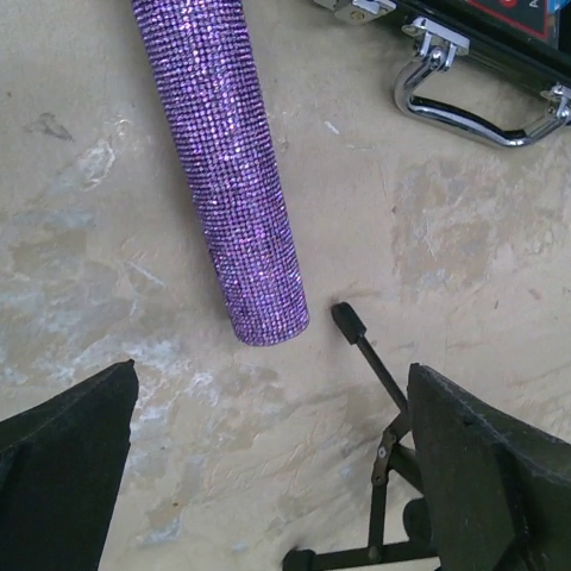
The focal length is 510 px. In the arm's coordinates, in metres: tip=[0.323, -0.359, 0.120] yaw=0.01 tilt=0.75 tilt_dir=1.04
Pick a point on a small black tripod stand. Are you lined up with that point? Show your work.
Small black tripod stand: at (394, 457)
Where the gripper would land if lowered straight down: (182, 296)
Offset right in the image ≈ 0.112 m
Offset up in the image ≈ -0.100 m
Image right, in the arm's axes = (cos(yaw), sin(yaw)) = (cos(0.01), sin(0.01)) = (1.000, 0.010)
Image up, in the arm's axes = (-sin(yaw), cos(yaw)) = (-0.010, 1.000)
Move = offset right × image right + offset up × image up = 0.112 × (1.000, 0.010) + (-0.100) × (-0.010, 1.000) = (0.113, -0.099) m
New position = tip + move = (0.323, -0.359) + (0.113, -0.099) = (0.436, -0.458) m
Distance to move = √(0.113² + (-0.099)²) = 0.150 m
Lined up (within 0.02 m)? 0.150 ≥ 0.02, so no
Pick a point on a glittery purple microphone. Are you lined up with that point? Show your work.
Glittery purple microphone: at (195, 35)
Where the gripper would land if lowered straight down: (182, 296)
Offset right in the image ≈ -0.002 m
Offset up in the image ≈ 0.104 m
Image right, in the arm's axes = (cos(yaw), sin(yaw)) = (cos(0.01), sin(0.01)) = (1.000, 0.010)
Image up, in the arm's axes = (-sin(yaw), cos(yaw)) = (-0.010, 1.000)
Move = offset right × image right + offset up × image up = -0.002 × (1.000, 0.010) + 0.104 × (-0.010, 1.000) = (-0.003, 0.104) m
New position = tip + move = (0.323, -0.359) + (-0.003, 0.104) = (0.320, -0.255) m
Distance to move = √((-0.003)² + 0.104²) = 0.104 m
Lined up (within 0.02 m)? 0.104 ≥ 0.02, so no
